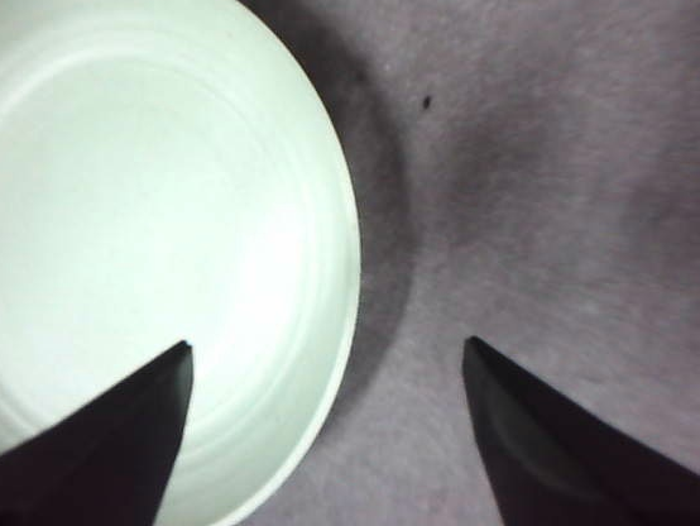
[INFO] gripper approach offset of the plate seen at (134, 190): 97 mm
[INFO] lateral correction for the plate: left
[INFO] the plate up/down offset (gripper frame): up by 6 mm
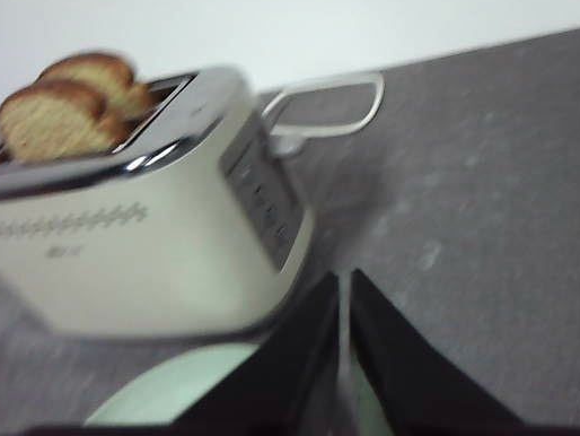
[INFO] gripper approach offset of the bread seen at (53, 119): 230 mm
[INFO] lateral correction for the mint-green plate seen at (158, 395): left
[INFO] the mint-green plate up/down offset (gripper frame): down by 217 mm
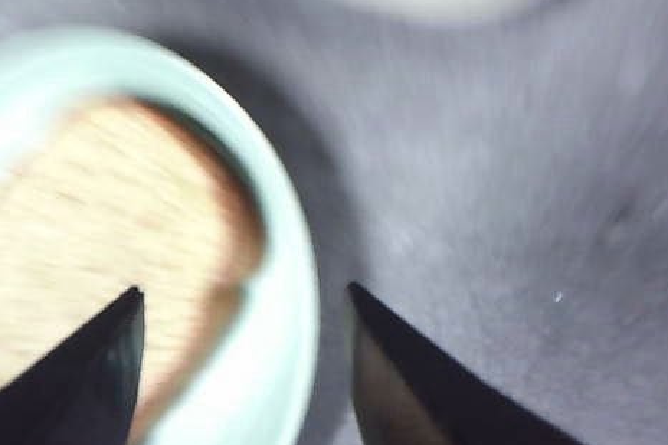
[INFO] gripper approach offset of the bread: 114 mm
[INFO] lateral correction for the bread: left
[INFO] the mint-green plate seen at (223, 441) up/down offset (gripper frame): down by 106 mm
